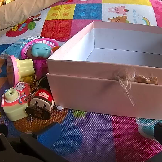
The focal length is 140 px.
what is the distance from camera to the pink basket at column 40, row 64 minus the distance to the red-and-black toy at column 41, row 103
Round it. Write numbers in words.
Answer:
Eight centimetres
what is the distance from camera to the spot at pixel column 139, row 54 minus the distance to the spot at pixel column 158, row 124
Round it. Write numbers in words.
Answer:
Eighteen centimetres
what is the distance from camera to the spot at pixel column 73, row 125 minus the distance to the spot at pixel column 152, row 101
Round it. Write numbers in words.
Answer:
Three centimetres
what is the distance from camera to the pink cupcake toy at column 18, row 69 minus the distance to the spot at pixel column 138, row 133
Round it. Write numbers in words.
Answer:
Seven centimetres
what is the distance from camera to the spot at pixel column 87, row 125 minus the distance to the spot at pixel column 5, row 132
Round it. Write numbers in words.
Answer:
Four centimetres
